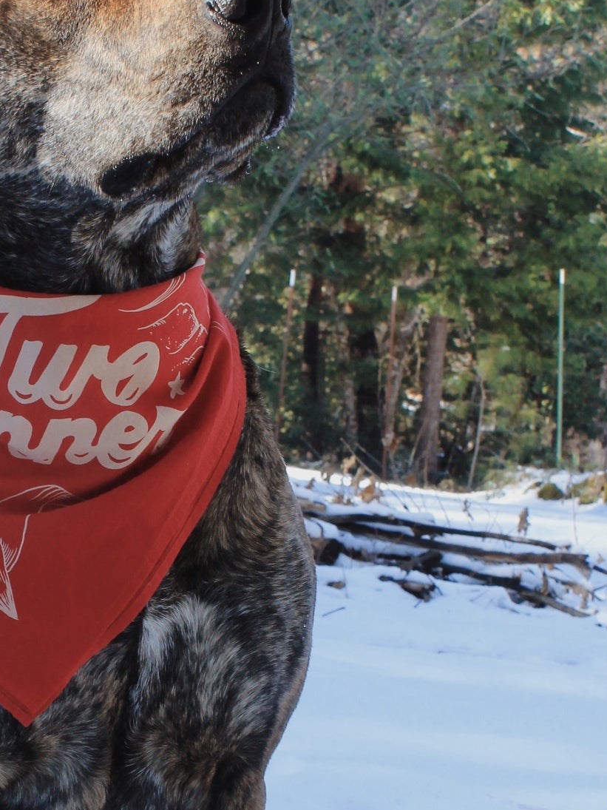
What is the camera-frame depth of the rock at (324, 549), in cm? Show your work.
Opposite edges: (312, 548), (342, 548)
Physical size across the line of sight ≈ 13.6 cm
Size in the image = 342 - 312 = 30 px
Focal length ≈ 1000 px
Depth = focal length * physical size / size in the image = 1000 * 13.6 / 30 = 453.3 cm
